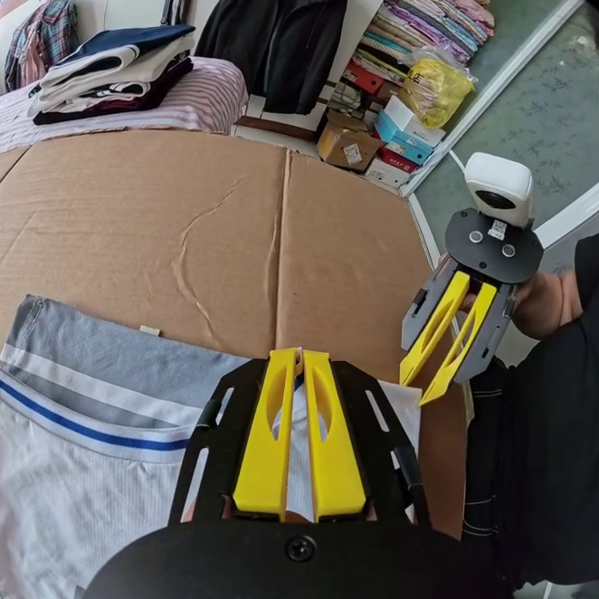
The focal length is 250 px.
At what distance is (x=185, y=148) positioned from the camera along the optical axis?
0.474 meters

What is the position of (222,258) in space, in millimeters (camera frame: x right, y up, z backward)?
(-112, 63, -367)

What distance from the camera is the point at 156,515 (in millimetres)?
173

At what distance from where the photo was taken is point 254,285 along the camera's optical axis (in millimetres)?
362

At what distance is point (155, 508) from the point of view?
0.176 metres

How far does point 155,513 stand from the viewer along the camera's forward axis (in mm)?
173

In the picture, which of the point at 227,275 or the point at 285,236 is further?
the point at 285,236

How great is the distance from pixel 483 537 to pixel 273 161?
0.905 m

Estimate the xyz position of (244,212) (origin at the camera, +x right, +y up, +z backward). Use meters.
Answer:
(-0.092, 0.152, -0.427)

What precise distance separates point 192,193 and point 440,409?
0.573 m

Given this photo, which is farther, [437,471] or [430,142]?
[430,142]

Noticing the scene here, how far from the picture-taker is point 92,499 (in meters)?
0.154

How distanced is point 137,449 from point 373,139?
2.632m

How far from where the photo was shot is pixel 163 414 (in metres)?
0.222

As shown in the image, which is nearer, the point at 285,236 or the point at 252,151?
the point at 285,236

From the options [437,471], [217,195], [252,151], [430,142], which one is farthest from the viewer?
[430,142]

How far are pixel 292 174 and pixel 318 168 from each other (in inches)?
3.45

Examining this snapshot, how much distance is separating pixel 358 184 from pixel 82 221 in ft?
1.931

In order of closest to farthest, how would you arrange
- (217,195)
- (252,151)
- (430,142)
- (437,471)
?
1. (437,471)
2. (217,195)
3. (252,151)
4. (430,142)

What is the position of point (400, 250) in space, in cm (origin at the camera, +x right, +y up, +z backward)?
(21.7, 11.3, -53.4)

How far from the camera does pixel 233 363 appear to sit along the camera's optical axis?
275 millimetres

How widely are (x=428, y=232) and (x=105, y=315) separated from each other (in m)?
2.638

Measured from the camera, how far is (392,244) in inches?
20.87
